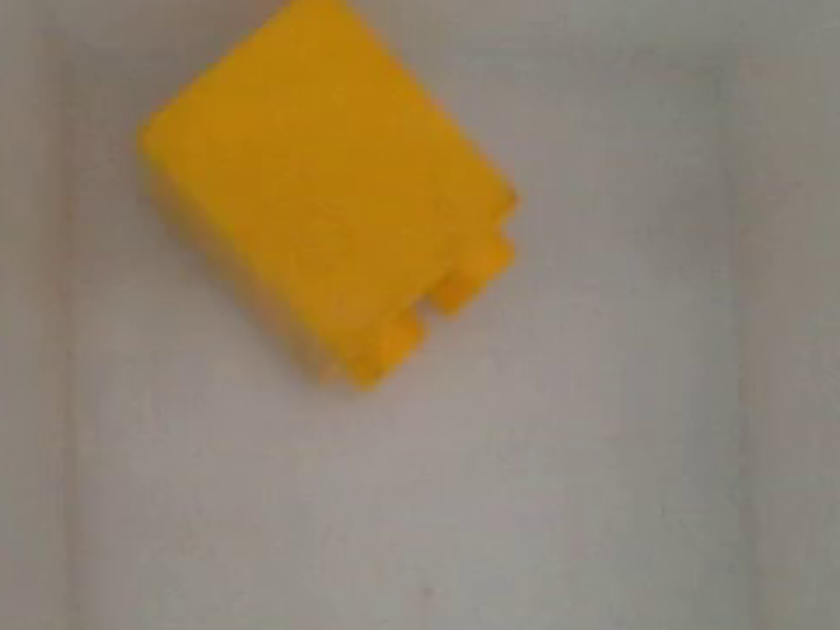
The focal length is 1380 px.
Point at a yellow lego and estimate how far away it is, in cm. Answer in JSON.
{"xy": [306, 155], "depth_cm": 16.8}
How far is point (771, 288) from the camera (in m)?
0.195
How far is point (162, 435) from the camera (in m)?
0.193
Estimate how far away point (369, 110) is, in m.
0.170
